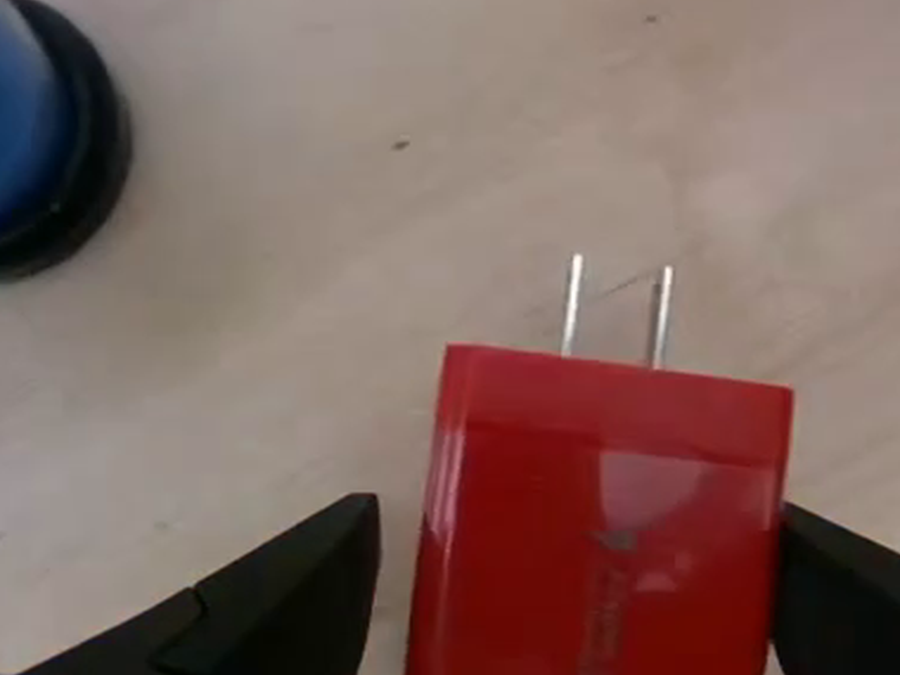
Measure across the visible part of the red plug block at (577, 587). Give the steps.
True span ≈ 4.3 cm
Endpoints: (417, 568), (769, 610)
Span in pixels = √((769 − 417)² + (610 − 568)²) = 354 px
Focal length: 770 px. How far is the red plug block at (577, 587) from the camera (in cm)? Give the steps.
Distance from the camera = focal length × true span ÷ span in pixels = 770 × 4.3 ÷ 354 = 9.4 cm
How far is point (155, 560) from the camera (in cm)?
11.6
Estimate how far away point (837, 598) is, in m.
0.08
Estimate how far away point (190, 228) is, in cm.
12.1
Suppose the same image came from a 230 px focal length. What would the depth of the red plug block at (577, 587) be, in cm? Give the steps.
Distance from the camera = focal length × true span ÷ span in pixels = 230 × 4.3 ÷ 354 = 2.8 cm
